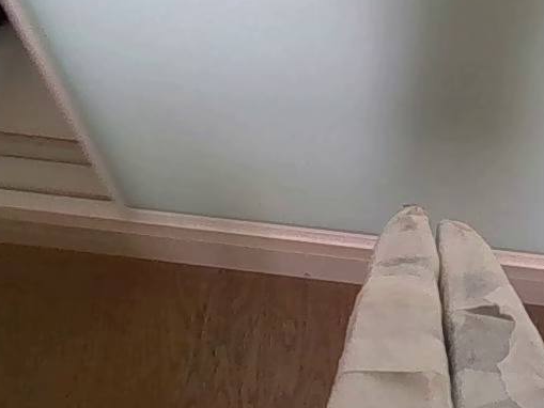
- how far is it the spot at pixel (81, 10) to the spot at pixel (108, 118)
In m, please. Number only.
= 0.123
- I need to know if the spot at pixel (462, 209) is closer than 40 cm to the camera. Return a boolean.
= False
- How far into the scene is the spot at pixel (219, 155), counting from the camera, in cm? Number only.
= 61.0
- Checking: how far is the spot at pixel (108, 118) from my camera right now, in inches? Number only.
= 23.3
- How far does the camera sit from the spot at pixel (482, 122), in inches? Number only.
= 19.8
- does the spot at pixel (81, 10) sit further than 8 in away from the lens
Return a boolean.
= True
